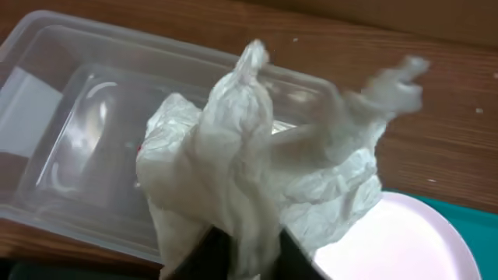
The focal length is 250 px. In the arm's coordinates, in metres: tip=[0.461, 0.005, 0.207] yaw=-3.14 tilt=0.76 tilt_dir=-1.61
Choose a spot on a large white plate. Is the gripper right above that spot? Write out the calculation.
Large white plate: at (403, 244)
Spot straight below the gripper: (247, 230)
Offset right in the picture ~ 0.187 m
Offset up in the picture ~ -0.023 m
Picture right, in the arm's axes = (cos(yaw), sin(yaw)) = (cos(-3.14), sin(-3.14)) = (-1.000, -0.002)
Picture up, in the arm's axes = (-sin(yaw), cos(yaw)) = (0.002, -1.000)
Move = offset right * picture right + offset up * picture up = 0.187 * (-1.000, -0.002) + (-0.023) * (0.002, -1.000) = (-0.187, 0.023) m
Target = tip + move = (0.461, 0.005) + (-0.187, 0.023) = (0.274, 0.028) m
Distance to move = sqrt((-0.187)**2 + 0.023**2) = 0.188 m
Lined up (within 0.02 m)? 0.188 >= 0.02, so no
